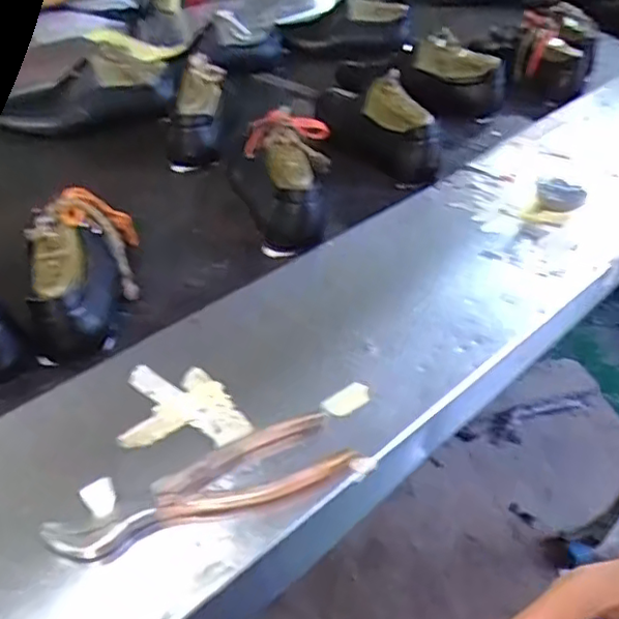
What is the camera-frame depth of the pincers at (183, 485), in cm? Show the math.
Edge pixels: (46, 543), (325, 420)
Physical size parallel to the image plane ≈ 19.9 cm
Size in pixels = √((325 - 46)² + (543 - 420)²) = 305 px
Focal length ≈ 650 px
Distance = focal length × physical size / size in pixels = 650 × 19.9 / 305 = 42.4 cm
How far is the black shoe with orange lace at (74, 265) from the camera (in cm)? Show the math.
Edge pixels: (78, 186), (86, 357)
Physical size parallel to the image plane ≈ 16.1 cm
Size in pixels = √((86 - 78)² + (357 - 186)²) = 171 px
Distance = focal length × physical size / size in pixels = 650 × 16.1 / 171 = 61.2 cm
